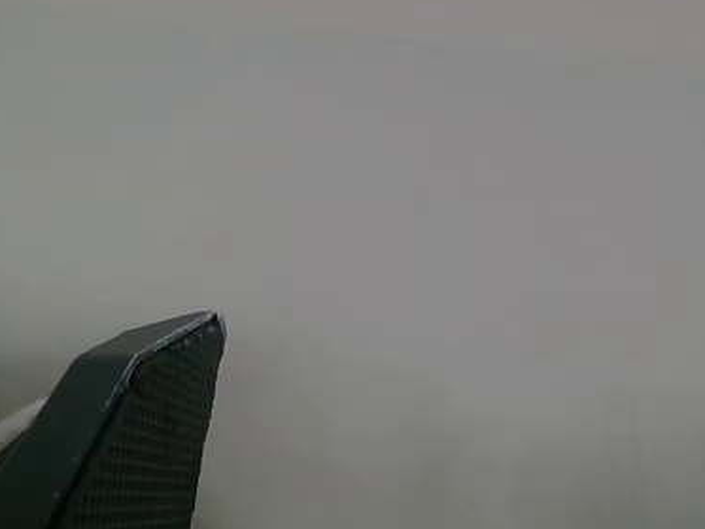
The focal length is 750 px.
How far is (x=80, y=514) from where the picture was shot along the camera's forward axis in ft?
0.21

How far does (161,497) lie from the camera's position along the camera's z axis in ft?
0.26

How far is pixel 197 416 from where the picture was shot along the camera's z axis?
9.3 centimetres

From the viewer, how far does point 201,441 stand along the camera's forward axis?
9.4 cm

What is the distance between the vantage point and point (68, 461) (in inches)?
2.53

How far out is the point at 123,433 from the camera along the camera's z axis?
71 millimetres

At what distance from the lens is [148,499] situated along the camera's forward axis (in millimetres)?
75
